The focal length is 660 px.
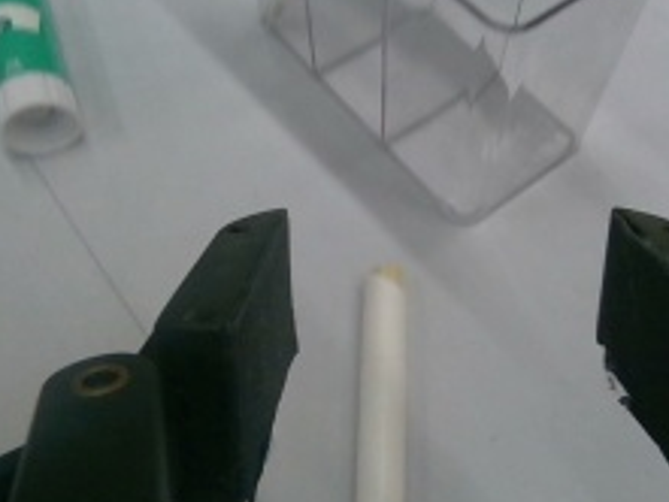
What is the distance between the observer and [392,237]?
214 millimetres

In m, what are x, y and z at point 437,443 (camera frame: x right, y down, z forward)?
(0.029, 0.053, 0.184)

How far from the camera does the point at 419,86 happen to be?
0.182m

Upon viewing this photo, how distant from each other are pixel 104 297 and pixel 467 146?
0.393ft

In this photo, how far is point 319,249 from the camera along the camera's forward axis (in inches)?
8.40

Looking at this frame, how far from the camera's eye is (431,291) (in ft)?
0.671

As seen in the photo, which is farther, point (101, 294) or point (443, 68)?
point (101, 294)

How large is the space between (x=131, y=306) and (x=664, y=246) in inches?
6.46

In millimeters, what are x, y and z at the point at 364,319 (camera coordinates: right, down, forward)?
(9, 20, 196)

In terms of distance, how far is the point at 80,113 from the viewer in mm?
242

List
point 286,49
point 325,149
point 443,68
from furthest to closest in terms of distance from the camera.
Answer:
point 286,49 > point 325,149 > point 443,68

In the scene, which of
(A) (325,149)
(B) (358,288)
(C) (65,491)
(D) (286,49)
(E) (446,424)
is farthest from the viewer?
(D) (286,49)

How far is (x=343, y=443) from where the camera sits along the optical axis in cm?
18.5

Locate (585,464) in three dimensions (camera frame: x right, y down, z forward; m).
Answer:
(0.069, 0.059, 0.178)

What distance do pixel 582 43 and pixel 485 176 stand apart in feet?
0.157

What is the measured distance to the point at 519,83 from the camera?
152mm

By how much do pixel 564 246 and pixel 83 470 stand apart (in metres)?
0.180

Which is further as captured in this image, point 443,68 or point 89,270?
point 89,270

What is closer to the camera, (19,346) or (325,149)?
(19,346)

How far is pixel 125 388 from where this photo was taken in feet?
0.223

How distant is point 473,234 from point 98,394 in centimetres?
16.2

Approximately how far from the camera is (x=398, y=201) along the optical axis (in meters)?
0.221

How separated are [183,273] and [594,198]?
0.452ft
